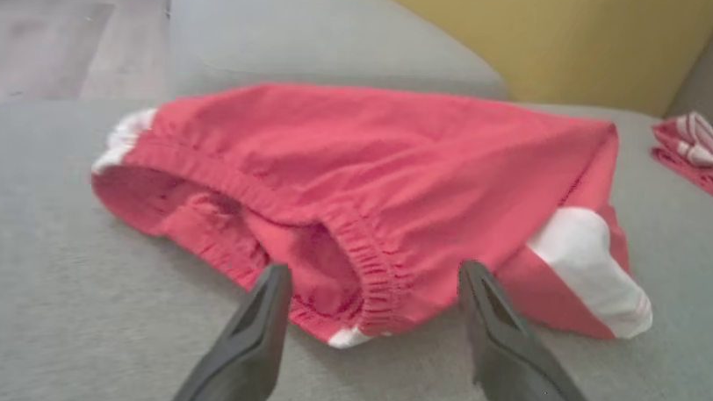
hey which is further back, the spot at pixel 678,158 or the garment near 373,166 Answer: The spot at pixel 678,158, by depth.
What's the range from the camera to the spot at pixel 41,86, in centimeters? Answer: 126.5 cm, roughly.
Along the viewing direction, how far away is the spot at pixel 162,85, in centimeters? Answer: About 138.6 cm.
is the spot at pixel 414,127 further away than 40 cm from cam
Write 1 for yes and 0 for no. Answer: 0
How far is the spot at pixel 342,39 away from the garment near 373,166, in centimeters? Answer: About 56.3 cm.
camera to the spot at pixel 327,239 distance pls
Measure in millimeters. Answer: 217 mm or so.
